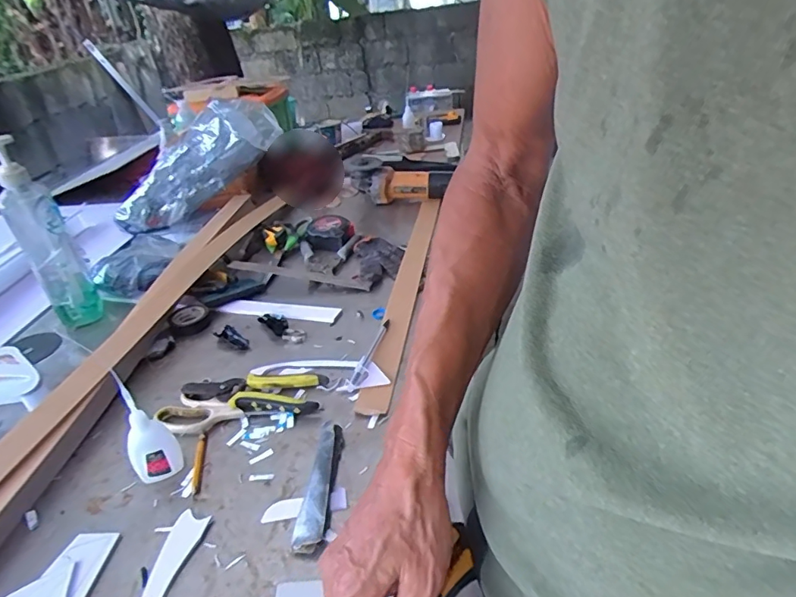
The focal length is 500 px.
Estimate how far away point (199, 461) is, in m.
0.52
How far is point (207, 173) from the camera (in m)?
1.01
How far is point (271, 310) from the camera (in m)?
0.76
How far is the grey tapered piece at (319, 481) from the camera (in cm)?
48.0
